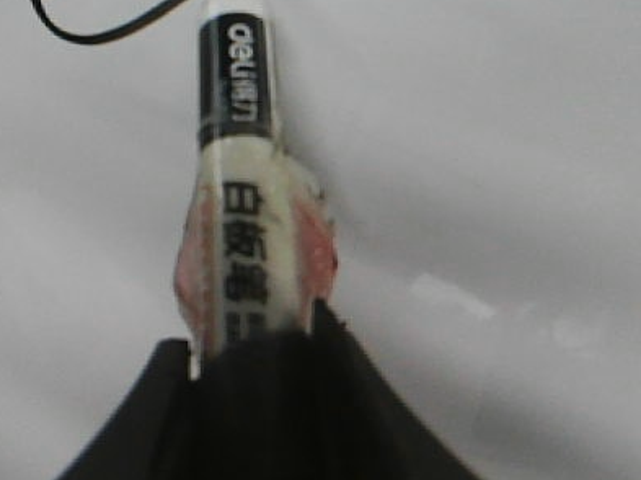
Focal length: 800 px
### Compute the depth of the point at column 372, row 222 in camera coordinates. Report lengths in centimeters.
About 18.7 centimeters from the camera.

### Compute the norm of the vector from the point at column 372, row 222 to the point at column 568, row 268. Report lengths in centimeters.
roughly 4.2 centimeters

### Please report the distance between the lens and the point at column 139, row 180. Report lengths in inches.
8.4 inches, roughly.

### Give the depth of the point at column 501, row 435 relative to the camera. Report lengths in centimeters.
Estimated at 20.1 centimeters.

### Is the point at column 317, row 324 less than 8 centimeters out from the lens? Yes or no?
no

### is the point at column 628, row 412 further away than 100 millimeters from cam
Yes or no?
yes

